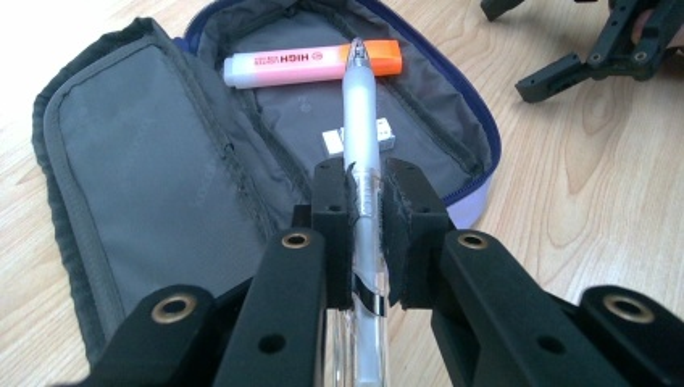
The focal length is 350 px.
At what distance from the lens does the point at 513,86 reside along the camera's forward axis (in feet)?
0.884

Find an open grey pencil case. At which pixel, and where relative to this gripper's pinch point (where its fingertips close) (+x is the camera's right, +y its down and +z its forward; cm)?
[163, 162], offset (-10.6, -1.9, 7.7)

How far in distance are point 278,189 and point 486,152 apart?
12.0 cm

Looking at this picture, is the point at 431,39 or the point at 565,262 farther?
the point at 431,39

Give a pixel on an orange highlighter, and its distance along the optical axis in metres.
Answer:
(312, 66), 0.234 metres

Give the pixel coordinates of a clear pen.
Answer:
(360, 131)

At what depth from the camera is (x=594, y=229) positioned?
8.38 inches

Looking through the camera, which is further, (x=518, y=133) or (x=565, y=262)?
(x=518, y=133)

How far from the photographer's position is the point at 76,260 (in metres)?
0.180

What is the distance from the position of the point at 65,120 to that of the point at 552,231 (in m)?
0.300

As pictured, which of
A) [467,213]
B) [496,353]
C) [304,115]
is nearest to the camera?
[496,353]

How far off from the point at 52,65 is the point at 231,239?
0.722ft

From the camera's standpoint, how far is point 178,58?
0.208 metres

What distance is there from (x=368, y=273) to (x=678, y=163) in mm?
271

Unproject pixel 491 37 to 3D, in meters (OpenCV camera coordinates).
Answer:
(0.127, -0.133, 0.296)

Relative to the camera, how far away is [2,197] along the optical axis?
8.12 inches

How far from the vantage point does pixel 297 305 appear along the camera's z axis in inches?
2.27

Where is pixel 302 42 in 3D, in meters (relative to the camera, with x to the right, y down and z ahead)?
(-0.030, -0.114, 0.263)

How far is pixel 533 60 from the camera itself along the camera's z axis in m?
0.285

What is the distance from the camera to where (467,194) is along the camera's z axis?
0.175m
